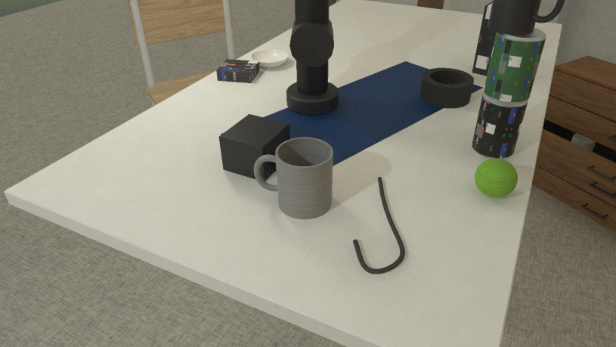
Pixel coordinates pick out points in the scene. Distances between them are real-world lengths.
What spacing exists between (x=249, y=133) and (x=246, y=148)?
0.034m

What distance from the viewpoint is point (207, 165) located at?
0.818m

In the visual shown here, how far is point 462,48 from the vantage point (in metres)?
1.297

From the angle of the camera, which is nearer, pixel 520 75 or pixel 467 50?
pixel 520 75

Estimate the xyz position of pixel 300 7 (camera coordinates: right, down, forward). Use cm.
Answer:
(-1.4, -31.2, 87.3)

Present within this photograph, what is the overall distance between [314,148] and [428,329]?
313 millimetres

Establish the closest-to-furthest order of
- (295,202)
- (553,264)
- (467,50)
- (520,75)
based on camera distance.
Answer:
1. (295,202)
2. (520,75)
3. (467,50)
4. (553,264)

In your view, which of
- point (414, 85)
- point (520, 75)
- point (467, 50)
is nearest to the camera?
point (520, 75)

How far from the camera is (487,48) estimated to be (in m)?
1.102

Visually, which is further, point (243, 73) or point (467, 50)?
point (467, 50)

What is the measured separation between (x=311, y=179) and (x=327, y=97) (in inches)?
13.80

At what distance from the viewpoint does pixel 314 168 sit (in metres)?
0.644

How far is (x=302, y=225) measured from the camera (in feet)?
2.238

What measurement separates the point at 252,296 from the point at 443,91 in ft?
2.031

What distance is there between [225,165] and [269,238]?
19.1 cm

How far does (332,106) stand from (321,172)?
348mm

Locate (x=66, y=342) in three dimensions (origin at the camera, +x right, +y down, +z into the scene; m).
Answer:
(-0.769, 0.538, 1.501)

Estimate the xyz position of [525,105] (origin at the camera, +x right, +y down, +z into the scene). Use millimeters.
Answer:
(364, -114, 770)

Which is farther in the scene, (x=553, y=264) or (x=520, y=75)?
(x=553, y=264)

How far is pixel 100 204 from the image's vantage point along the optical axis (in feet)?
2.393

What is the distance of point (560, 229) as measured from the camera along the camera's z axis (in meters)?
1.911

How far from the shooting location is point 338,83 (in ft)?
3.624

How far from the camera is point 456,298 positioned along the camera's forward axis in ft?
1.857
